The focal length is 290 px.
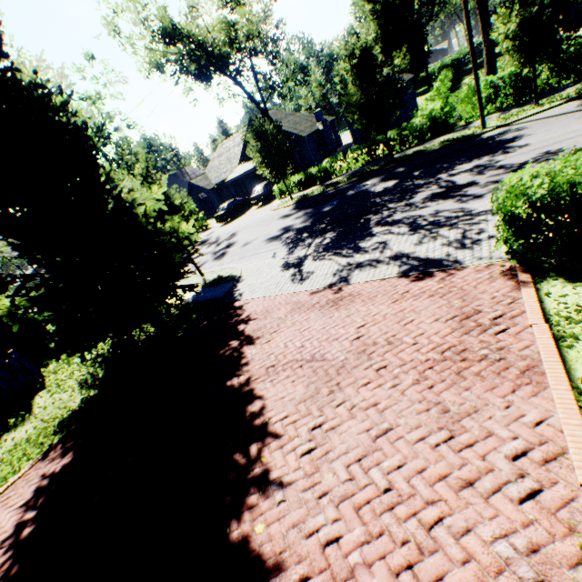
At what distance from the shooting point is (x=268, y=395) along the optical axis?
568cm

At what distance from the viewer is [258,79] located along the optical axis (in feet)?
76.9

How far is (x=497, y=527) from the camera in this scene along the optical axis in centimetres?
267

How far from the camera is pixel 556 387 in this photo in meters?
3.54

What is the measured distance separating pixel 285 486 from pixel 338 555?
1059 millimetres

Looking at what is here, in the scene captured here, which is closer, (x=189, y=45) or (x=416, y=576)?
(x=416, y=576)

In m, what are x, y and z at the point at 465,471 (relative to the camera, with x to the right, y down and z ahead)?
(1.90, 1.97, 3.18)

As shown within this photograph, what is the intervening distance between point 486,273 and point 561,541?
5.12 meters

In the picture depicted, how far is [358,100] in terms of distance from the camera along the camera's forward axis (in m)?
16.5

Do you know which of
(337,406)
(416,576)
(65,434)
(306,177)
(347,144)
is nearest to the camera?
(416,576)

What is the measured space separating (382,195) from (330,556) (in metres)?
14.0

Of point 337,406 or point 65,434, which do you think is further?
point 65,434

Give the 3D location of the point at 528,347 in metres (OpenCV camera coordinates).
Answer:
(3.49, 0.83, 4.27)

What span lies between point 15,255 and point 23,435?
213 inches

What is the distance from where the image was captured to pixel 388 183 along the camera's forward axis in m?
15.5

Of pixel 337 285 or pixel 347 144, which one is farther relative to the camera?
pixel 347 144

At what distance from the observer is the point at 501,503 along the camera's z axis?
282 cm

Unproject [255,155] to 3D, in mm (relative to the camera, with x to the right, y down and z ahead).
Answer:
(-2528, -9818, 21016)

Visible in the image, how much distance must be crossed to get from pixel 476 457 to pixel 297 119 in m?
39.6

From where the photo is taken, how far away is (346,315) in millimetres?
7215

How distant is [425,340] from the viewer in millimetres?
5285

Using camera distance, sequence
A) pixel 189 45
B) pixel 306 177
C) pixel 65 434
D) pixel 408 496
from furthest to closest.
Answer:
1. pixel 306 177
2. pixel 189 45
3. pixel 65 434
4. pixel 408 496

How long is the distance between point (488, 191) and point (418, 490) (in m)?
9.75
